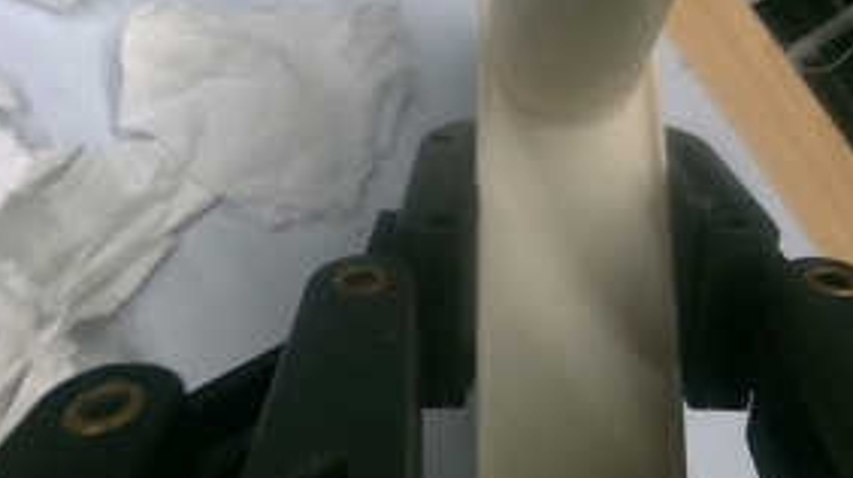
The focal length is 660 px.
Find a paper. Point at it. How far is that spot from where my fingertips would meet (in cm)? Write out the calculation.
Where the fingertips would meet: pixel (555, 198), depth ≈ 11.2 cm
Paper: pixel (267, 89), depth ≈ 17.1 cm
Ahead = object depth − fingertip depth = 17.1 − 11.2 = 5.9 cm
Right of the fingertips ≈ -7.0 cm
Down from the fingertips ≈ -2.5 cm
Straight-line distance = √(ahead² + right² + down²) = √(5.9² + (-7.0)² + (-2.5)²) = 9.5 cm
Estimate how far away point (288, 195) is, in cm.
16.2
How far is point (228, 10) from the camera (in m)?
0.17
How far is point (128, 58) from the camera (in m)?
0.16
